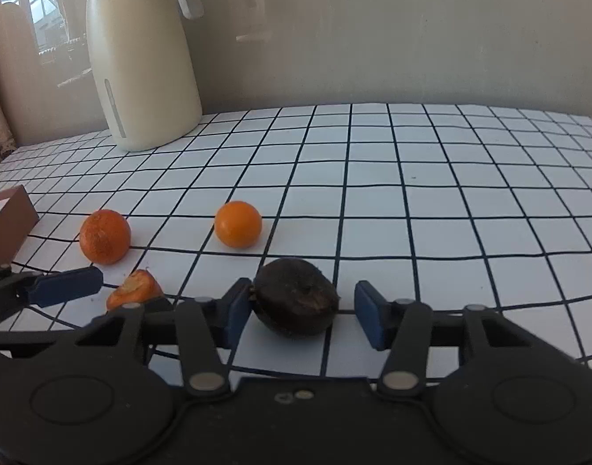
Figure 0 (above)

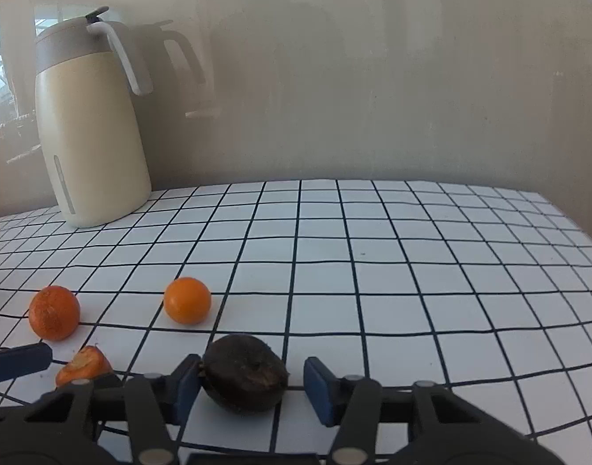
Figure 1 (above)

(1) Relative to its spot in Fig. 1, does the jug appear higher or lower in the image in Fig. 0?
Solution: Higher.
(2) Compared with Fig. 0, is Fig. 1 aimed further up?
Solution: Yes.
